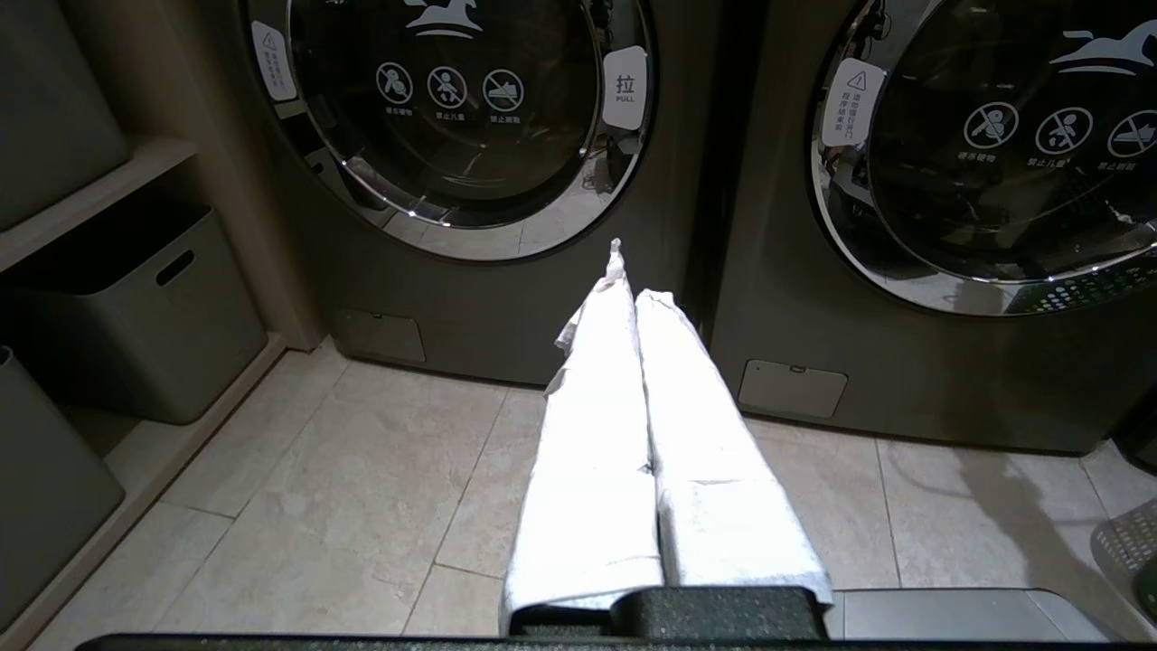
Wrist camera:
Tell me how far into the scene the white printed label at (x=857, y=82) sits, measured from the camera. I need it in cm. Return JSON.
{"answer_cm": 67.2}
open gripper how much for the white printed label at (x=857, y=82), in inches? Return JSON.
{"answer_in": 2.2}
